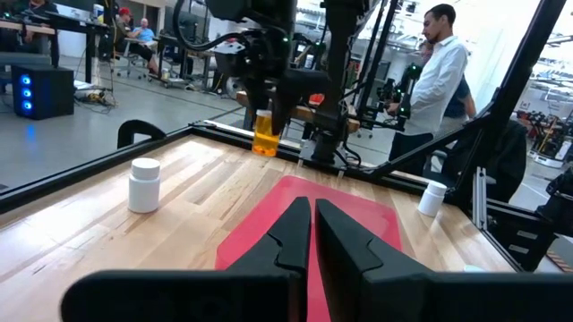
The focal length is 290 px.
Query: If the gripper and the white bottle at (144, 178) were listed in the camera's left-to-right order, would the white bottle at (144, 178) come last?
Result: no
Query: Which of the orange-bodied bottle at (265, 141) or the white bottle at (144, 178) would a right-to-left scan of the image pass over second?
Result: the white bottle
